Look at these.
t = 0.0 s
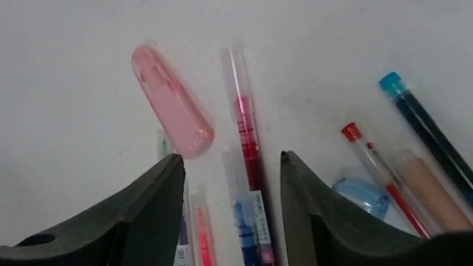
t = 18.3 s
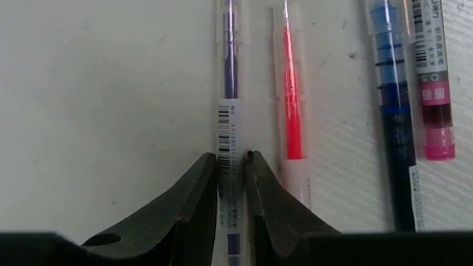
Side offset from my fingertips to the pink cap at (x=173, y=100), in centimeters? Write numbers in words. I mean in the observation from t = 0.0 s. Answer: Left: four centimetres
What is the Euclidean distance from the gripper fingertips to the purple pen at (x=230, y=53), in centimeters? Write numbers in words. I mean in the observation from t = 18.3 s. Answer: Four centimetres
